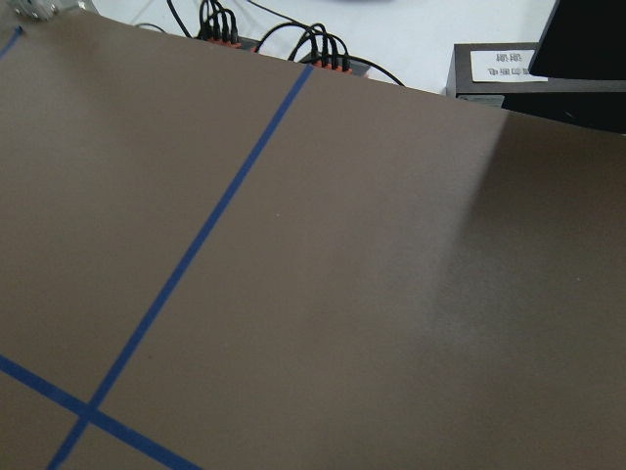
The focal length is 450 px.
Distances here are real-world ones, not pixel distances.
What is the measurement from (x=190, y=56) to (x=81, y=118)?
0.135m

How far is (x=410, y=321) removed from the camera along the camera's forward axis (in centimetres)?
35.4

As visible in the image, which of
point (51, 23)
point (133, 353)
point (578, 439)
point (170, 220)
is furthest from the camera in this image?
point (51, 23)

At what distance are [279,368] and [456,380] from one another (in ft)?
0.435

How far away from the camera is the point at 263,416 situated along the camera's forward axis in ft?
1.095

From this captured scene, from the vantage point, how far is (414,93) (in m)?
0.452

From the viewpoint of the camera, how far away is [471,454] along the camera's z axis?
0.311m

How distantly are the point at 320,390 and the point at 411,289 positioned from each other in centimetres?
10.7

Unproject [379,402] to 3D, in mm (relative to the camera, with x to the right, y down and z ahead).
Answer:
(48, 124, 331)

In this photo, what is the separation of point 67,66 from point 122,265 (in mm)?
271

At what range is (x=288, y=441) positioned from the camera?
0.325 m

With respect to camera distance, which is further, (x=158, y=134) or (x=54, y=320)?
(x=158, y=134)

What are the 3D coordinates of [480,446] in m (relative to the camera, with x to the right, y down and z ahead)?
(0.116, 0.148, 0.313)

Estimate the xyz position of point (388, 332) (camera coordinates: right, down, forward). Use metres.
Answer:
(0.059, 0.077, 0.352)

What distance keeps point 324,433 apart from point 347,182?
21.2 cm

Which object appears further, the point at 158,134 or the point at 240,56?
the point at 240,56

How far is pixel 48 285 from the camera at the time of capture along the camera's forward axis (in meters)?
0.396

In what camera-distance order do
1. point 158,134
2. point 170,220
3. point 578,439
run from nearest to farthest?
point 578,439
point 170,220
point 158,134

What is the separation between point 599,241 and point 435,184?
0.455 ft

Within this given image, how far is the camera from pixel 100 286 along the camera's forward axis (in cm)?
39.1

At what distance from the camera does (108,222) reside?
16.47 inches

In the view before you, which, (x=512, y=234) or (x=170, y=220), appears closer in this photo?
(x=512, y=234)

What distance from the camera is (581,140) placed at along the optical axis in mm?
411
